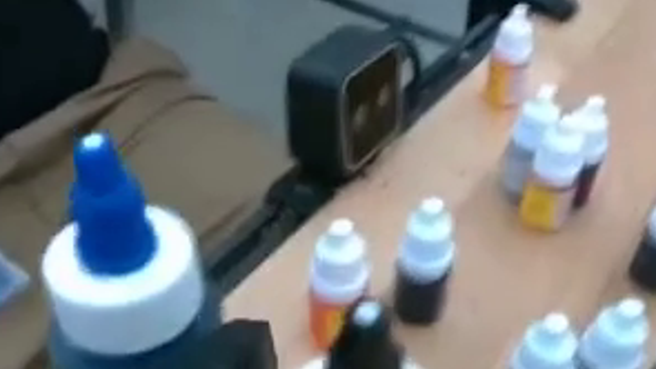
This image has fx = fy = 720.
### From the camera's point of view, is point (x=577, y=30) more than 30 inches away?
Nope

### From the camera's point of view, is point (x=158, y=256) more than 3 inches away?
Yep

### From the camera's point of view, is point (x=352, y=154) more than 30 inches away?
Nope

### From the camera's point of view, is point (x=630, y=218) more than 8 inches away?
Yep

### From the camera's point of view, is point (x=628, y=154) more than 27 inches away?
Nope

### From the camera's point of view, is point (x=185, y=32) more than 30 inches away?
Yep

